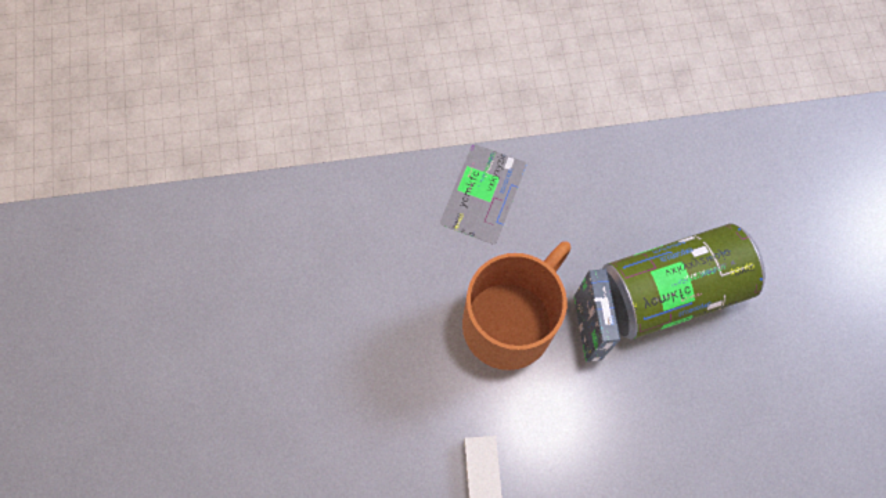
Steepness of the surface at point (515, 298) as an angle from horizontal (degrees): 0
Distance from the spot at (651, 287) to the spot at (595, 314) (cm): 5
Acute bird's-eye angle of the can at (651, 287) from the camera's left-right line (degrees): 19
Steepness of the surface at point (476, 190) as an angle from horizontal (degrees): 0
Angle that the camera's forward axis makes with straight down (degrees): 19
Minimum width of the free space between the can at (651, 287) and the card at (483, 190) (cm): 10
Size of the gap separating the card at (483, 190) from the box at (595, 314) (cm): 8
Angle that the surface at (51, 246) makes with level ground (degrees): 0
